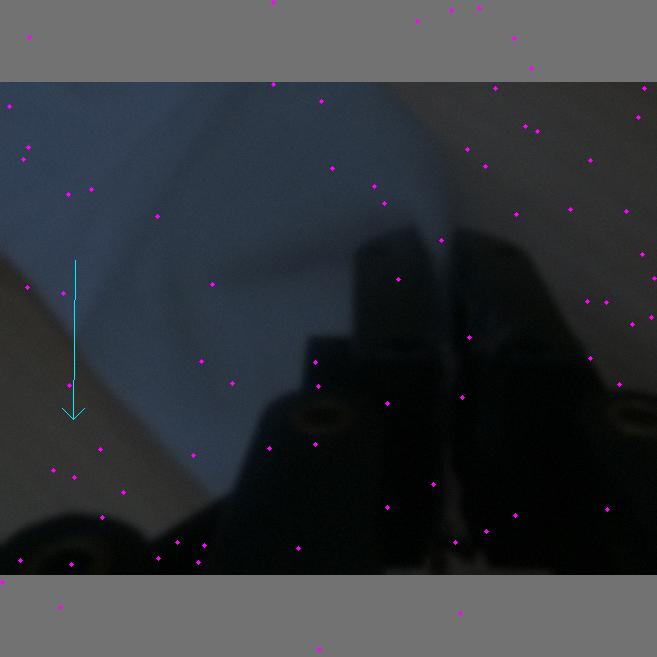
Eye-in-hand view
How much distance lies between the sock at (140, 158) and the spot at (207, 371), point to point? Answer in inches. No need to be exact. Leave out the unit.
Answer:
2
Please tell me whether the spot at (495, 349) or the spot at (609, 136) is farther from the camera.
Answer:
spot at (609, 136)
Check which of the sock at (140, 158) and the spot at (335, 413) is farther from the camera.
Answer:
sock at (140, 158)
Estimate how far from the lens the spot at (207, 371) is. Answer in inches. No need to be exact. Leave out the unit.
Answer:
6
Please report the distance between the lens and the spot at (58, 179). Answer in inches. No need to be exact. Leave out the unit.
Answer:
8
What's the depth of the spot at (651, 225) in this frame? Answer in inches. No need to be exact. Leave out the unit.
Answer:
6
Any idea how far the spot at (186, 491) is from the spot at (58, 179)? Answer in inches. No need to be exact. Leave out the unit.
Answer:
3
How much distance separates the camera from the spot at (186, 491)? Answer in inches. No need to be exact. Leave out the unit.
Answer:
6
